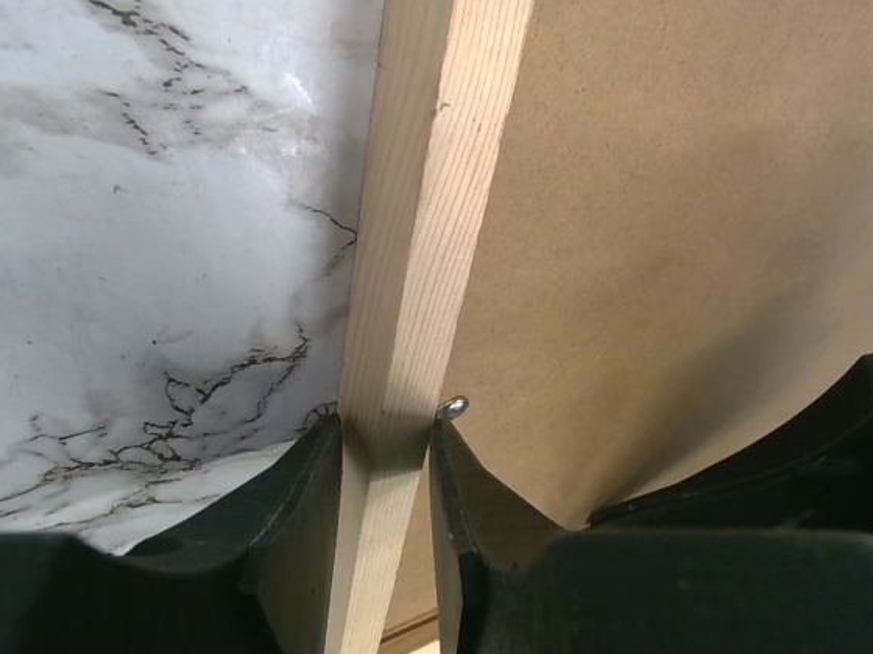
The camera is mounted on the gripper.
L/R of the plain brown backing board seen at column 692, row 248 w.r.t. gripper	right
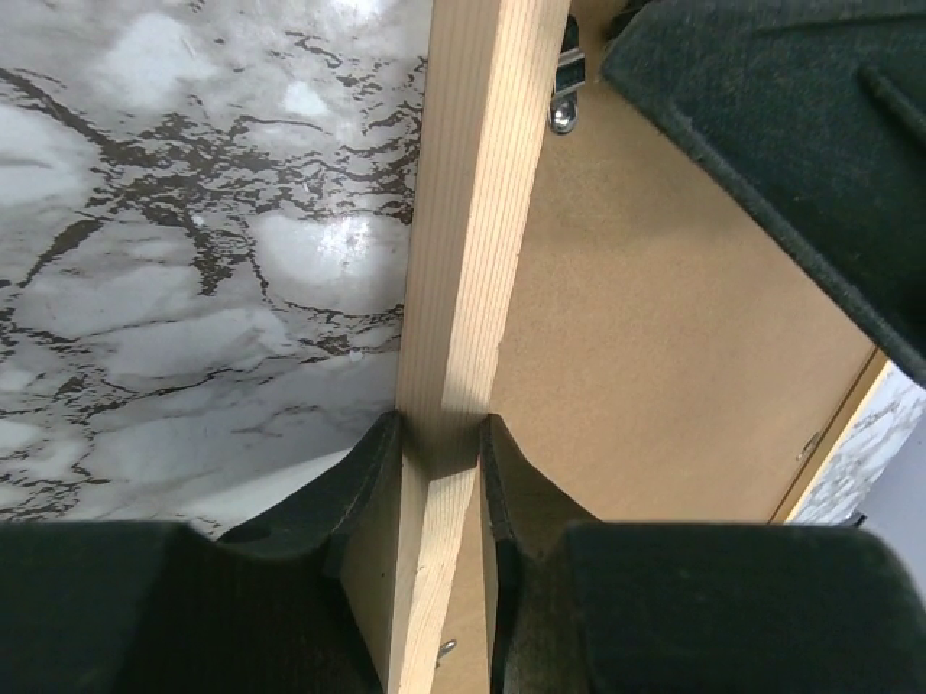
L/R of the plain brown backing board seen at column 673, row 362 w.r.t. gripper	right
